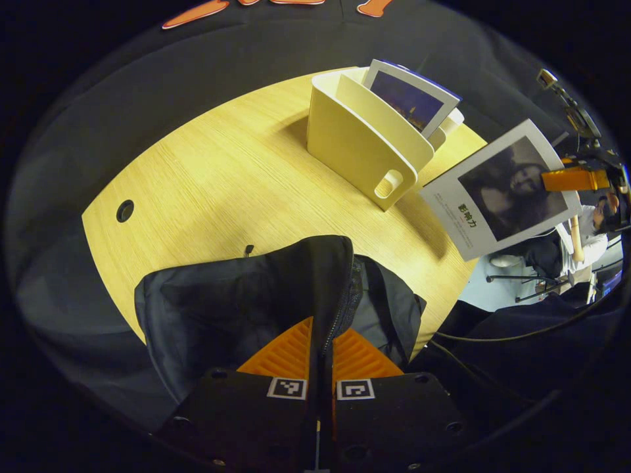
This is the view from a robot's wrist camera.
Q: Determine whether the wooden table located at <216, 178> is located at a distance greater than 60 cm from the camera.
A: nope
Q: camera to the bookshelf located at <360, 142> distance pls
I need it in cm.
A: about 28.1 cm
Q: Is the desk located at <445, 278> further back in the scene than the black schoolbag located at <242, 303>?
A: yep
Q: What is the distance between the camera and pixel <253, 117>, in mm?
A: about 422 mm
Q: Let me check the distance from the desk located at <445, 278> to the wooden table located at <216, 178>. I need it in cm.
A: about 52.0 cm
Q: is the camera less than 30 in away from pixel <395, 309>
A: yep
